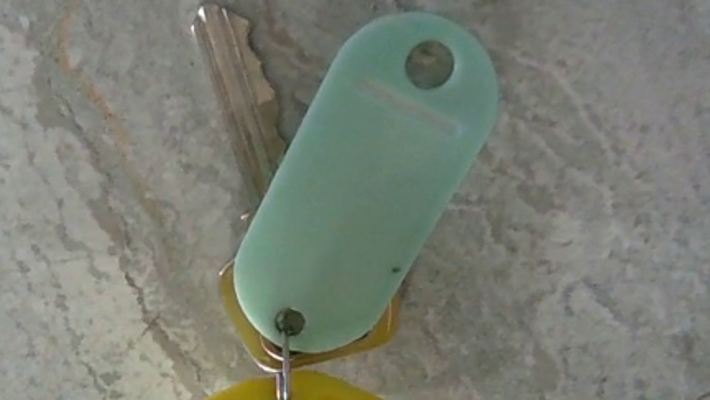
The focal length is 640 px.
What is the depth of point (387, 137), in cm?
8.3
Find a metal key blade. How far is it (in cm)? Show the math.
Position in the image: (221, 33)
Edges: (214, 5), (271, 177)
Size in the image = sqrt((271 - 214)**2 + (177 - 5)**2) = 181 px
Actual size ~ 2.4 cm
Depth = focal length * actual size / size in the image = 640 * 2.4 / 181 = 8.5 cm
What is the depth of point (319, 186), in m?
0.086
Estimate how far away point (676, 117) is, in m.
0.081
